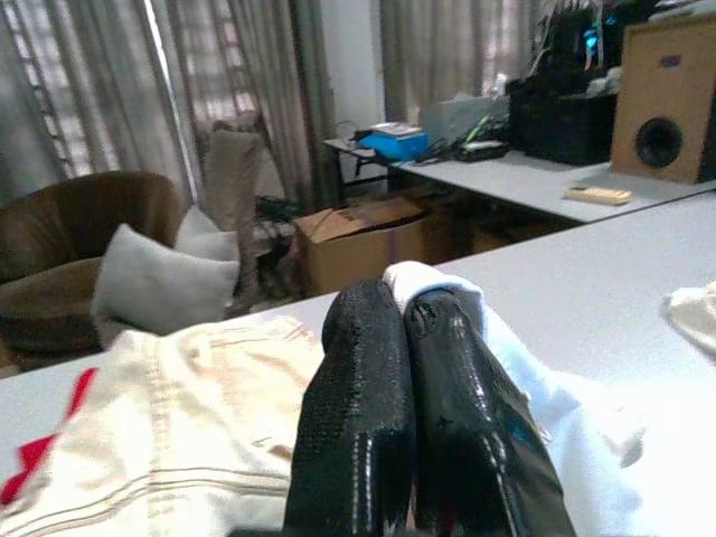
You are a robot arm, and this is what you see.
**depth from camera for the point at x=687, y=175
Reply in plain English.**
The camera is separated from the point at x=687, y=175 by 95.8 cm.

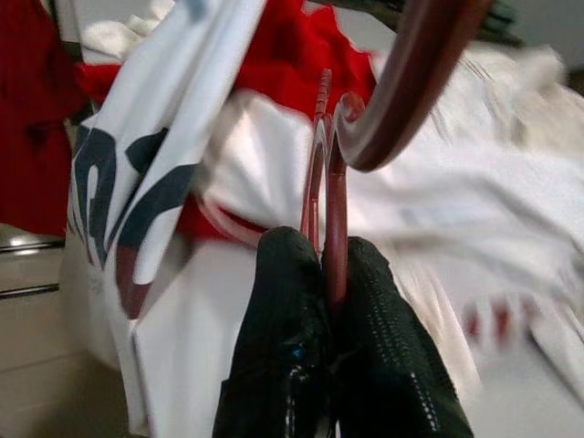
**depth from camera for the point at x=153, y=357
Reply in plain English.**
The camera is separated from the point at x=153, y=357 by 20.7 cm.

